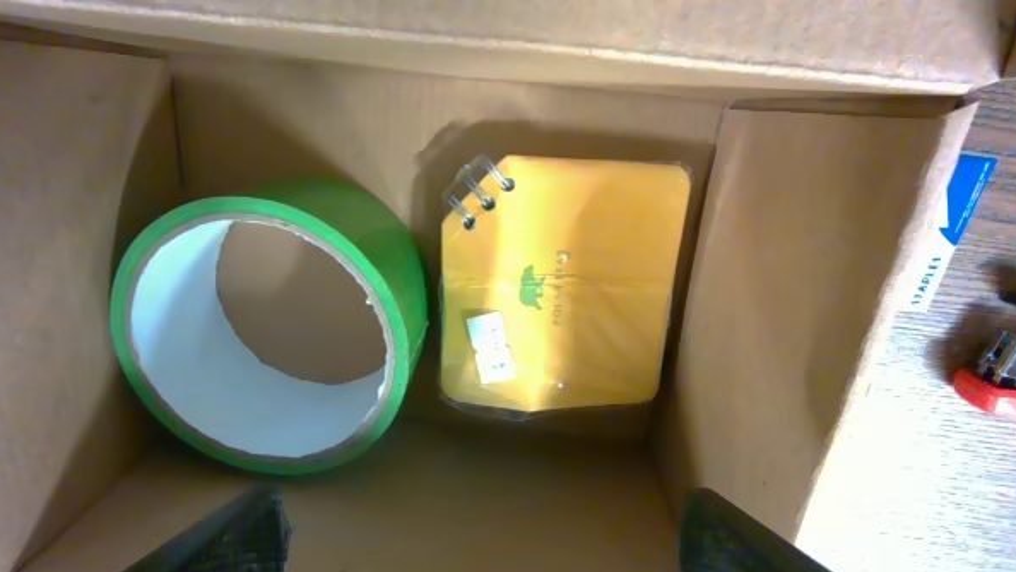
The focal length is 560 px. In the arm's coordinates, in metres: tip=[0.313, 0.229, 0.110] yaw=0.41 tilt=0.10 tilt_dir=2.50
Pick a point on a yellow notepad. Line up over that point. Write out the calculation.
Yellow notepad: pixel (560, 268)
Spot straight below the gripper: (498, 322)
Error right in the picture ≈ 0.019 m
Error up in the picture ≈ 0.016 m
Picture right, in the arm's axes = (cos(yaw), sin(yaw)) = (cos(0.41), sin(0.41)) = (0.917, 0.399)
Picture up, in the arm's axes = (-sin(yaw), cos(yaw)) = (-0.399, 0.917)
Move = error right × picture right + error up × picture up = 0.019 × (0.917, 0.399) + 0.016 × (-0.399, 0.917) = (0.011, 0.022) m
Target = tip + move = (0.313, 0.229) + (0.011, 0.022) = (0.324, 0.251) m
Length of the move = √(0.011² + 0.022²) = 0.025 m
Lined up already (within 0.02 m)? 0.025 ≥ 0.02, so no
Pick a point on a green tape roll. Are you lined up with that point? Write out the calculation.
Green tape roll: pixel (274, 422)
Spot straight below the gripper: (498, 322)
Error right in the picture ≈ -0.078 m
Error up in the picture ≈ -0.040 m
Picture right, in the arm's axes = (cos(yaw), sin(yaw)) = (cos(0.41), sin(0.41)) = (0.917, 0.399)
Picture up, in the arm's axes = (-sin(yaw), cos(yaw)) = (-0.399, 0.917)
Move = error right × picture right + error up × picture up = -0.078 × (0.917, 0.399) + (-0.040) × (-0.399, 0.917) = (-0.056, -0.068) m
Target = tip + move = (0.313, 0.229) + (-0.056, -0.068) = (0.257, 0.161) m
Length of the move = √((-0.056)² + (-0.068)²) = 0.088 m
Lined up (within 0.02 m)? 0.088 ≥ 0.02, so no
